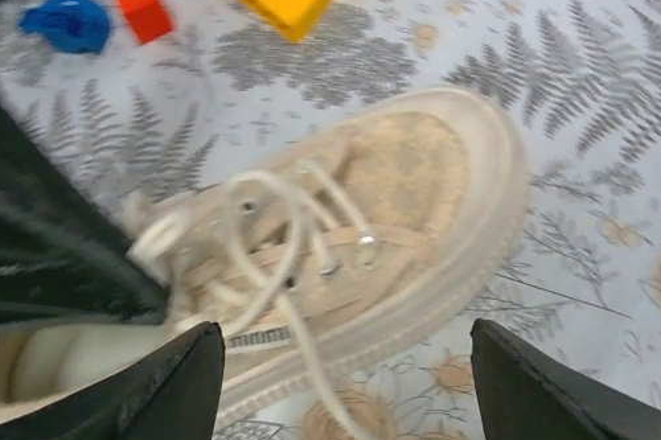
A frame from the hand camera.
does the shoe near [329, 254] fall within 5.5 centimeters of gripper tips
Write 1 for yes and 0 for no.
0
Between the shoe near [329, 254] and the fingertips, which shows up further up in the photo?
the shoe near [329, 254]
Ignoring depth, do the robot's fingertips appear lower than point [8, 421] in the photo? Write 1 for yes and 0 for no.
0
